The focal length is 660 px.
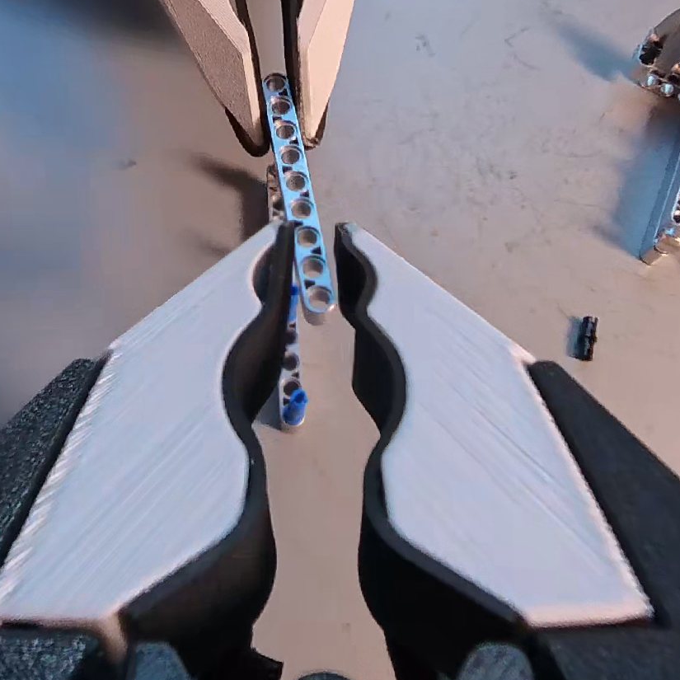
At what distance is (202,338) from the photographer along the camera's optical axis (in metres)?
0.100

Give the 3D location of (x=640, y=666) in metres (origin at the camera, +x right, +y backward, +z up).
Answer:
(0.027, -0.063, -0.029)

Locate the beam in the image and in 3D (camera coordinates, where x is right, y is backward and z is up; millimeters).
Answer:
(293, 188), at (-12, -162, 38)

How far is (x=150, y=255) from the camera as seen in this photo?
213mm

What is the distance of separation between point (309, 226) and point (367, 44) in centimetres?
14.6

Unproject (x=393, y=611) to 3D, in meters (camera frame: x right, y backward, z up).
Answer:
(0.006, -0.077, -0.030)

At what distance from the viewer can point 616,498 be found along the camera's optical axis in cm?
7.8

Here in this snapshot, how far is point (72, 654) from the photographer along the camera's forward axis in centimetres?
6.1

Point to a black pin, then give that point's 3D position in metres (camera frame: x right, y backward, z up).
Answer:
(587,335), at (0.083, -0.226, 0.002)

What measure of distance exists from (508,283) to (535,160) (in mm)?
58

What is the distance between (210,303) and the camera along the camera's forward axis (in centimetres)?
10.8

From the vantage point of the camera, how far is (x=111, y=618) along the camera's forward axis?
6.4 centimetres

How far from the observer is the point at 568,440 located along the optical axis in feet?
0.279

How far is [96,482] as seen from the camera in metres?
0.078
